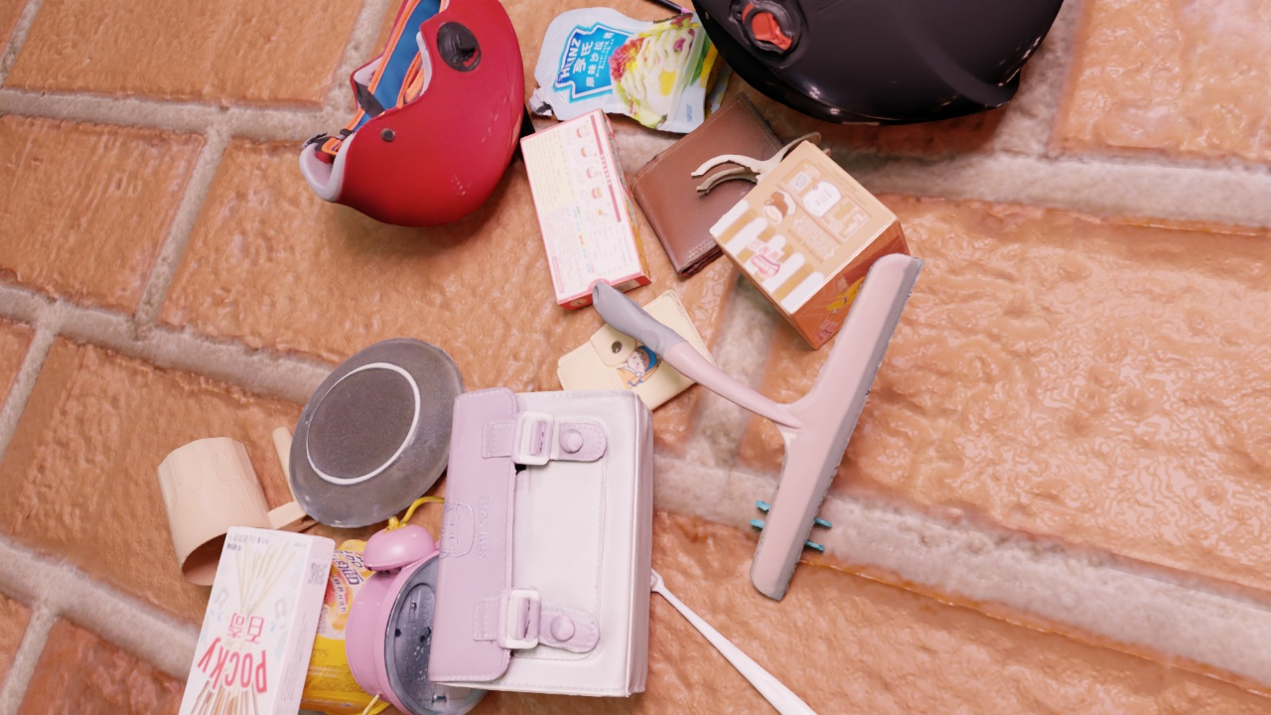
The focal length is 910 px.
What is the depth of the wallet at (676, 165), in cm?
72.2
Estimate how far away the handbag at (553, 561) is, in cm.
62.2
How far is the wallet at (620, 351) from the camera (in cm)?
70.9
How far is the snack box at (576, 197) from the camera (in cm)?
75.6
